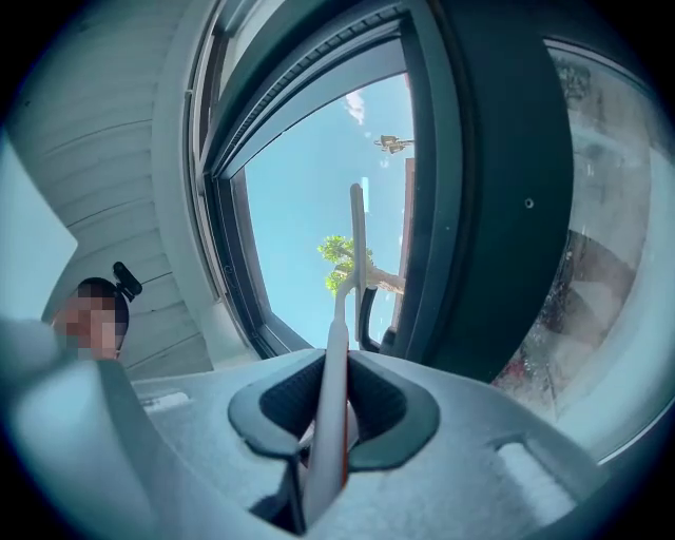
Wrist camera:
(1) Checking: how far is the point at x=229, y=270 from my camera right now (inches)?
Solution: 23.5 inches
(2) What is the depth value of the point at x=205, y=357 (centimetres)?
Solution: 136.9 centimetres
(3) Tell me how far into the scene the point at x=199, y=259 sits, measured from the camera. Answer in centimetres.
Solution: 102.0 centimetres
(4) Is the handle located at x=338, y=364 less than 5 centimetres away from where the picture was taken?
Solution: No
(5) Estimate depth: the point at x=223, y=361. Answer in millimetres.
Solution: 636 millimetres
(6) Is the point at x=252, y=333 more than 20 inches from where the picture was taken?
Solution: Yes
